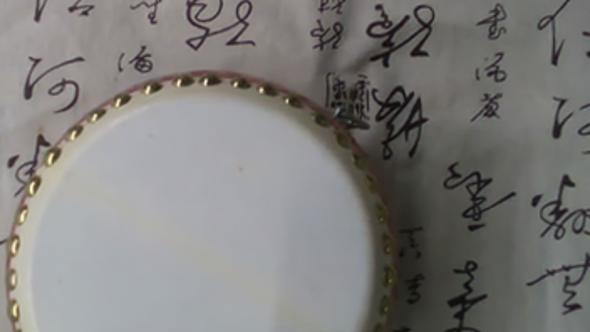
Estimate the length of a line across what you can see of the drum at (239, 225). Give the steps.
Real size ≈ 15.3 cm
Edge pixels: (14, 225), (388, 225)
Size in pixels = 388 - 14 = 374 px
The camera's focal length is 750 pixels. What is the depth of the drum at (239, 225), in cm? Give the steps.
Distance from the camera = focal length * real size / size in pixels = 750 * 15.3 / 374 = 30.7 cm
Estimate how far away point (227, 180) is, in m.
0.307
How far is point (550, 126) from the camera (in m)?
0.419
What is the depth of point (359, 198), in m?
0.308
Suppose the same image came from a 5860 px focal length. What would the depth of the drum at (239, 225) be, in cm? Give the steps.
Distance from the camera = focal length * real size / size in pixels = 5860 * 15.3 / 374 = 239.7 cm
